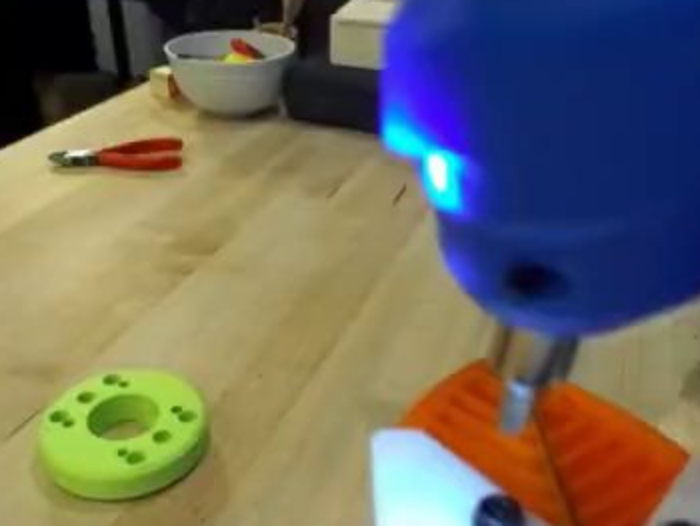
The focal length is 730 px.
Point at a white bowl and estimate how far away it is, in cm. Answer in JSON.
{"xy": [231, 67], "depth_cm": 79.7}
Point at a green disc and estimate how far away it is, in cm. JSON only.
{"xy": [123, 435], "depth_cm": 40.8}
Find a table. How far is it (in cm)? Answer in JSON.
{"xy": [3, 275], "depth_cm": 55.4}
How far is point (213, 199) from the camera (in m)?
0.672
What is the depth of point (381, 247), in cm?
60.4
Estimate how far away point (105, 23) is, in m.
2.692
